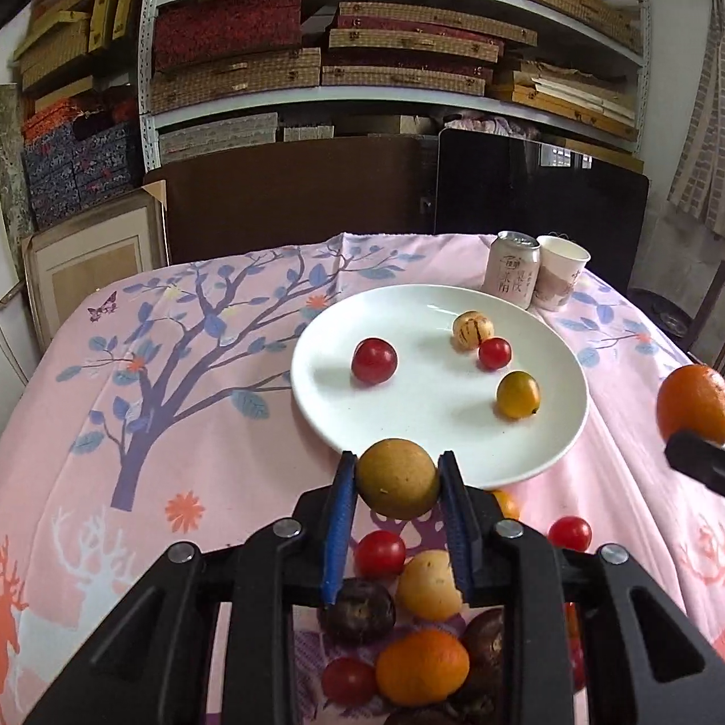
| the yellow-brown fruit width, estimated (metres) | 0.026 |
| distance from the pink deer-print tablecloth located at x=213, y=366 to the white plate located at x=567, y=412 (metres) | 0.327 |
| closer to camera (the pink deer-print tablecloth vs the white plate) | white plate |
